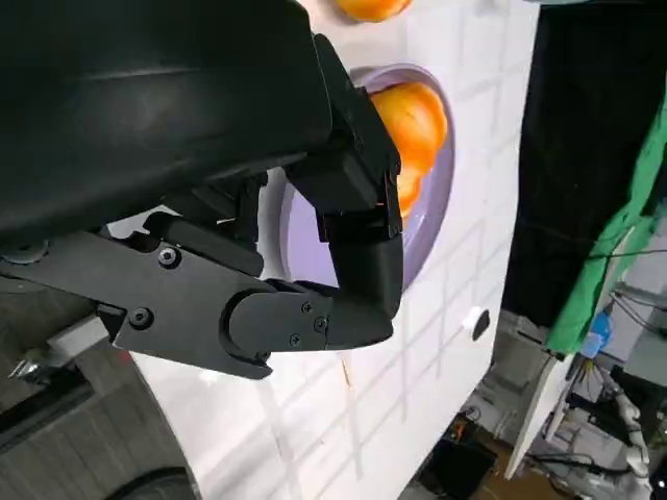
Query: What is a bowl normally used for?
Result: A bowl is normally used for holding food or other small items.
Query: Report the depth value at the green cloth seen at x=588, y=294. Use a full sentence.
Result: The green cloth seen at x=588, y=294 sits 976 millimetres from the camera.
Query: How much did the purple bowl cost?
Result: Can't tell from the photo.
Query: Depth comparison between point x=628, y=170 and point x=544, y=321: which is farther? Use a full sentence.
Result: Measured from the camera, the farther of point x=628, y=170 and point x=544, y=321 is point x=544, y=321.
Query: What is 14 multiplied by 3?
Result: 14 multiplied by 3 is 42.
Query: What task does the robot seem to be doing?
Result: It seems to be handling orange, rounded items at a purple bowl on a table.
